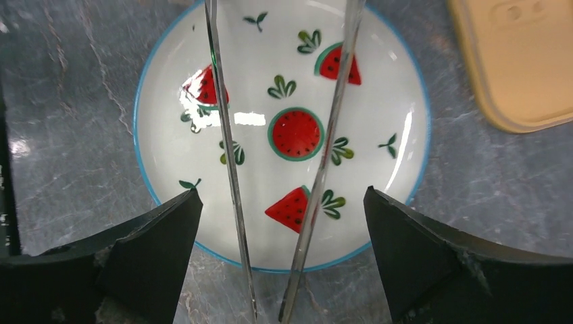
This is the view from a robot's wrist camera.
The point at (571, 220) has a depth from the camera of 238 millimeters.
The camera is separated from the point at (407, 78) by 214 millimeters.
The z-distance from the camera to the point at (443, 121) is 232 millimeters.
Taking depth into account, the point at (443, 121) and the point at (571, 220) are 135 millimeters apart.
